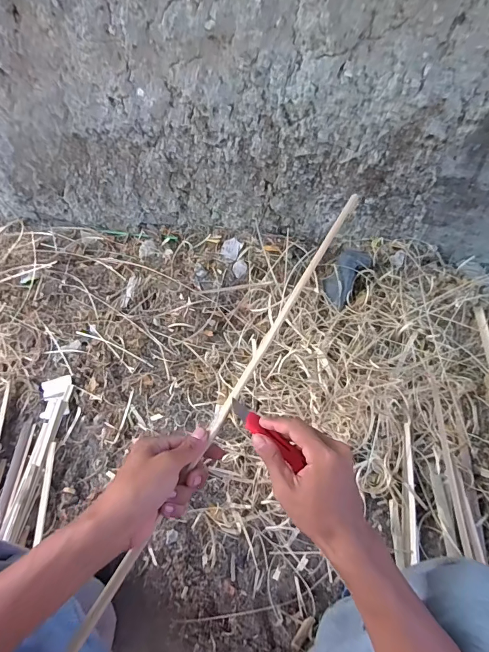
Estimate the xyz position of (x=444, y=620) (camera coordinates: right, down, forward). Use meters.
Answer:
(0.190, 0.280, 0.351)

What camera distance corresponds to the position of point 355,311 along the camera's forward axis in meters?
1.049

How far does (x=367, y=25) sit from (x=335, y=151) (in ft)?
0.831

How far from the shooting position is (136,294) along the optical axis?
43.29 inches

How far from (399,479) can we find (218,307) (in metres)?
0.623

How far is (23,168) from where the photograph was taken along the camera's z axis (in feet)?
3.463

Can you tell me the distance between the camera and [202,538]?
76.5 centimetres

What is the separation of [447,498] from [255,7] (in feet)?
3.526

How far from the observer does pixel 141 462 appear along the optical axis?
1.164 feet

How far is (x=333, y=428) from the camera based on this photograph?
2.797 feet

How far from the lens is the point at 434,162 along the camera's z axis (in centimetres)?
98.1

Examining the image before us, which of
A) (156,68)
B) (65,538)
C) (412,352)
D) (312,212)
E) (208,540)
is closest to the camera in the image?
(65,538)

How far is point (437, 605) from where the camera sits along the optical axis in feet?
1.183

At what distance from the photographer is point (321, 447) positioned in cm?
34.8

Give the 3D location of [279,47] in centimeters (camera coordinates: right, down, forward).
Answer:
(7.4, -58.0, 81.0)

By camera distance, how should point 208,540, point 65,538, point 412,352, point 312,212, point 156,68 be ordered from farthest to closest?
point 312,212 → point 412,352 → point 156,68 → point 208,540 → point 65,538

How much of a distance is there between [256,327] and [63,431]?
1.775 feet

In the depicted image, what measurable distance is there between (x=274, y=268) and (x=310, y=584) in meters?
0.770

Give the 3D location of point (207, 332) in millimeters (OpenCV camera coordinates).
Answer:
(-101, 18, 1048)

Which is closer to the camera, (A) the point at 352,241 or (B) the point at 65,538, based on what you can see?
(B) the point at 65,538

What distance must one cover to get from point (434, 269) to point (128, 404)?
37.53 inches

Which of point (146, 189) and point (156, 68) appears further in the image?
point (146, 189)

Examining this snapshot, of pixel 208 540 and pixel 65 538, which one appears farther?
pixel 208 540
